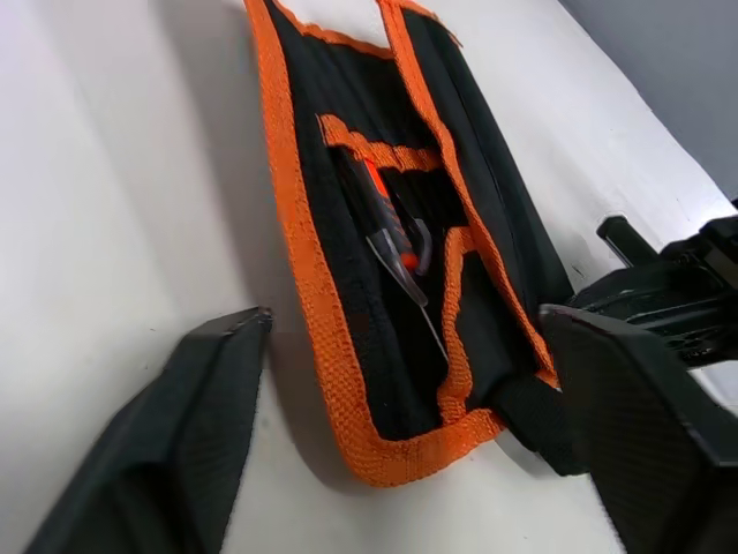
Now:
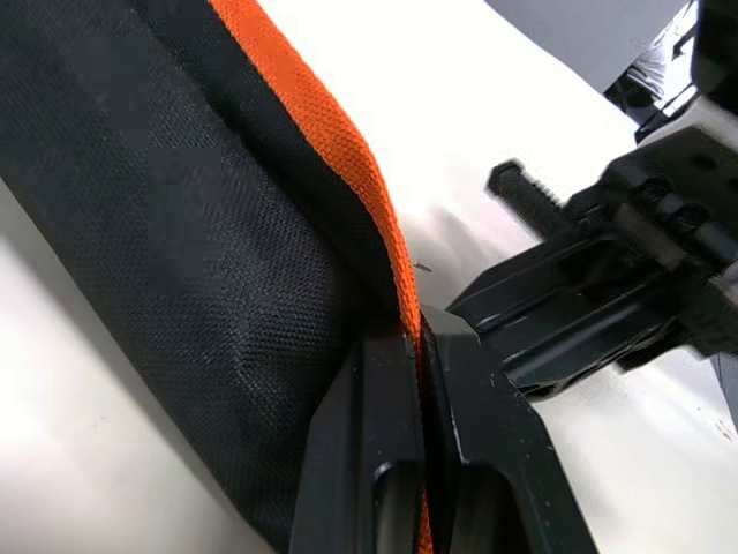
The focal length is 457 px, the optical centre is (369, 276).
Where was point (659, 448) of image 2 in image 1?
hidden
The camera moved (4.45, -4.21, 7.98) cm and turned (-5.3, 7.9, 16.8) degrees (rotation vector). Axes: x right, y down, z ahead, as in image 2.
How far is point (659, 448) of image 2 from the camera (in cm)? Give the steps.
Same point in image 1: hidden, so can't triangulate
Depth by eye ~ 16.6 cm
